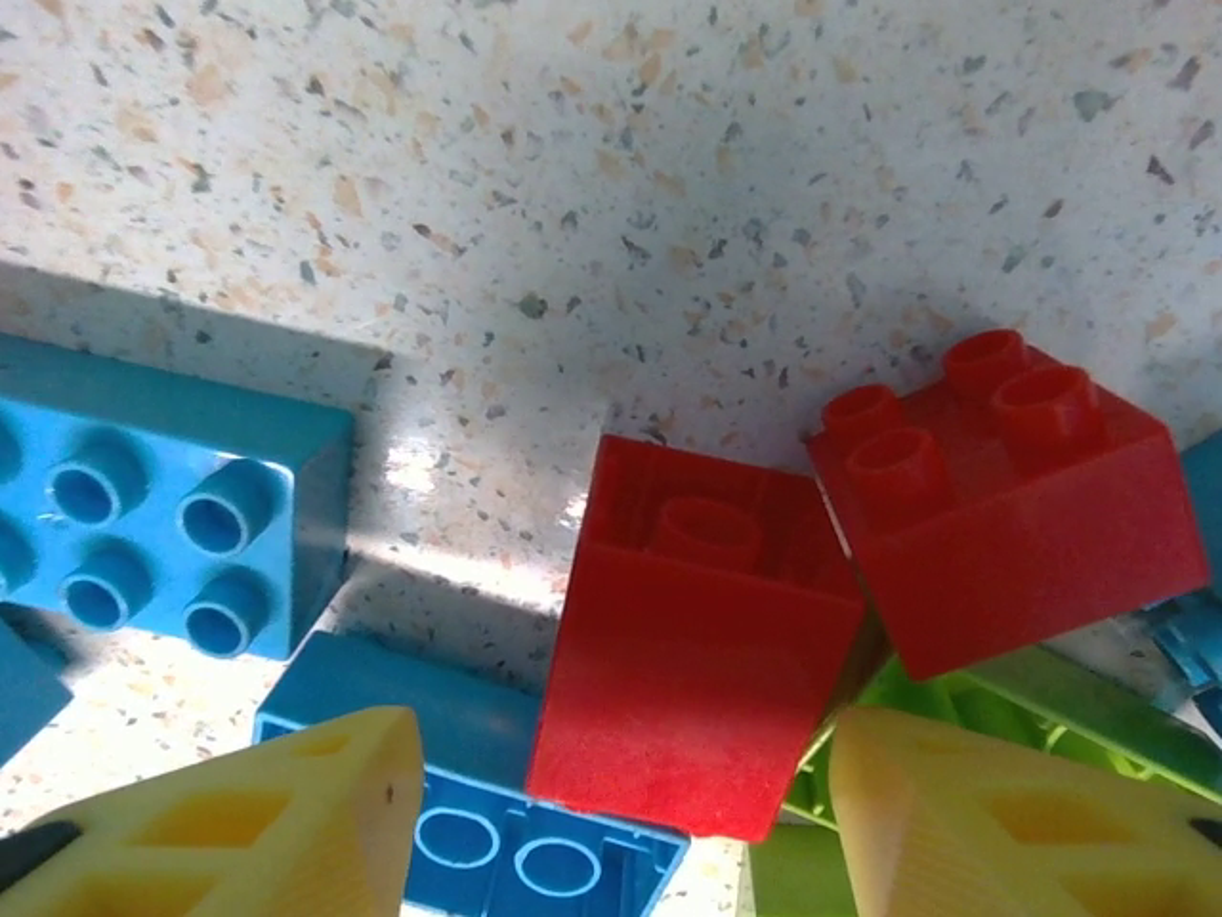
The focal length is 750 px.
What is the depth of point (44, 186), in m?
0.098
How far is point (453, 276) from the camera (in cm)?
9.9
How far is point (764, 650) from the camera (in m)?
0.082
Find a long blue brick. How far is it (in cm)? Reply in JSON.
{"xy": [176, 505], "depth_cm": 9.4}
